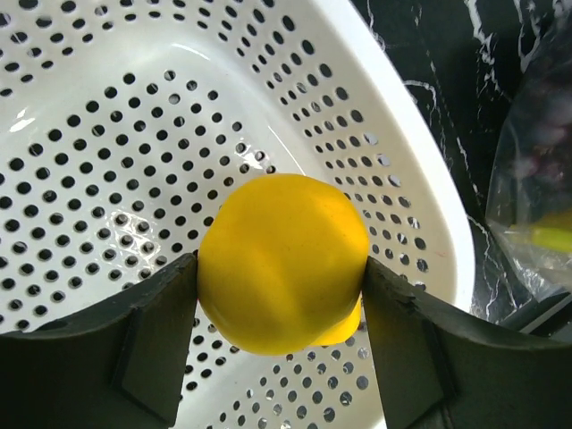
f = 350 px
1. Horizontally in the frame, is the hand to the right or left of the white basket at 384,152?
left
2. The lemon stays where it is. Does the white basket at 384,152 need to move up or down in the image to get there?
down
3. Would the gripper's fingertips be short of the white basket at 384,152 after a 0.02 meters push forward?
yep
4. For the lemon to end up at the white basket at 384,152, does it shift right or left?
right
